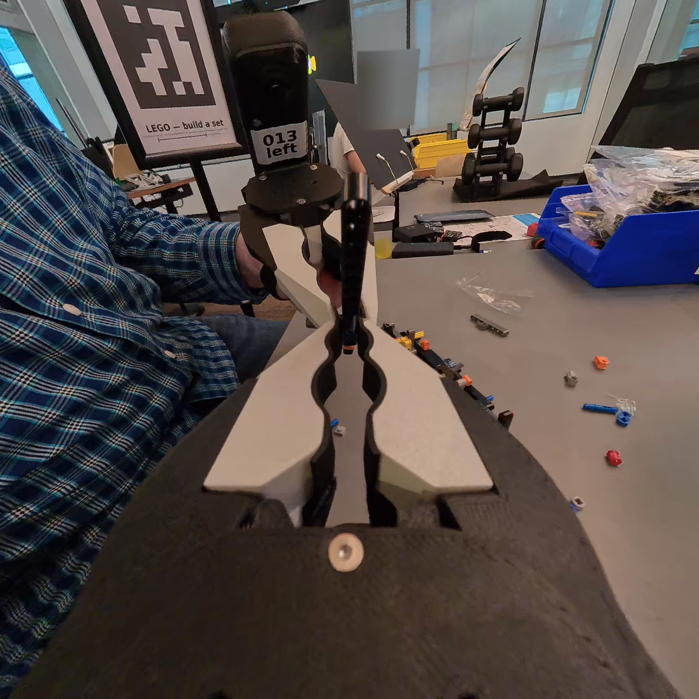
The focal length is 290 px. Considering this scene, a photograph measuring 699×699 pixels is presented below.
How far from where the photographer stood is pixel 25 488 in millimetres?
193

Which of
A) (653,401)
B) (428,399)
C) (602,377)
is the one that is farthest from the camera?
(602,377)

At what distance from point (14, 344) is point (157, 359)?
0.10 m

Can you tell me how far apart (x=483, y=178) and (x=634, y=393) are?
1210 millimetres

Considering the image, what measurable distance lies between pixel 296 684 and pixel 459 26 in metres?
5.39

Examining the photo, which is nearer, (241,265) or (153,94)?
(241,265)

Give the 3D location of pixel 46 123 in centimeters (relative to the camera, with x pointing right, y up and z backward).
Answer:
(-27.2, 20.3, -26.4)

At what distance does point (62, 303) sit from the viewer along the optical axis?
0.22 meters

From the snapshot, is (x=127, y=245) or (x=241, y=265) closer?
(x=241, y=265)

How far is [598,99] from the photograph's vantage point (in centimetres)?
362.7

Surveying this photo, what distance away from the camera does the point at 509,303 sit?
421mm

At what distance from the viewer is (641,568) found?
0.558 ft

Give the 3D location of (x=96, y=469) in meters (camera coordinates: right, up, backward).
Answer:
(-0.193, -0.091, -0.224)

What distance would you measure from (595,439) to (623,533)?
0.245 ft

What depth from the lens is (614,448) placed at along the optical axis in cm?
23.0

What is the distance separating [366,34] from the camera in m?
3.64

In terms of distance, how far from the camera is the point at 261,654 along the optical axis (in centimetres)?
3.9
